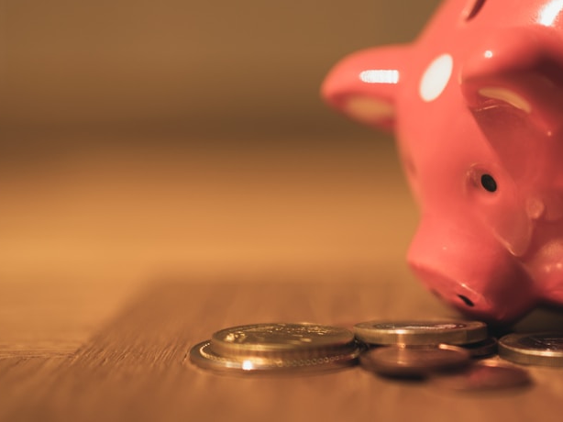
What is the longest dimension of the coin located at (269, 364)?
-> 2.5cm.
